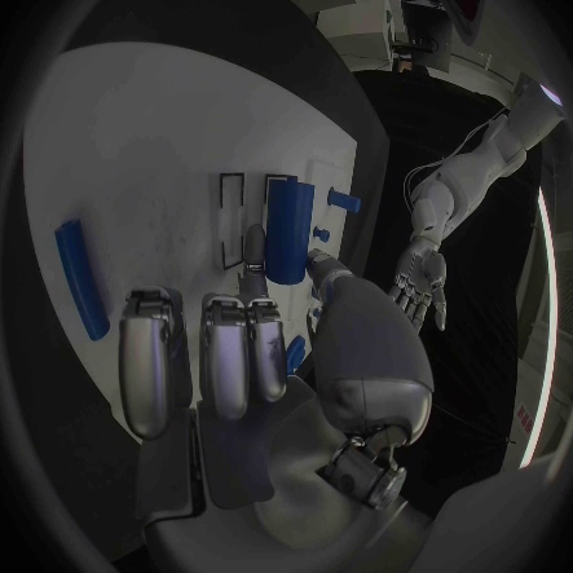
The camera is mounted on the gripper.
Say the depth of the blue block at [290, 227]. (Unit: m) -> I'd say 0.108 meters.
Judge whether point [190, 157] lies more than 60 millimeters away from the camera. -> Yes.
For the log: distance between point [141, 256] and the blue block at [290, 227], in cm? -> Around 9.5 centimeters, point to point.
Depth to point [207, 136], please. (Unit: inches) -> 3.5 inches.
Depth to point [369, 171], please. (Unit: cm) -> It's 36.6 centimeters away.
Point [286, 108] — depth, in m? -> It's about 0.126 meters away.
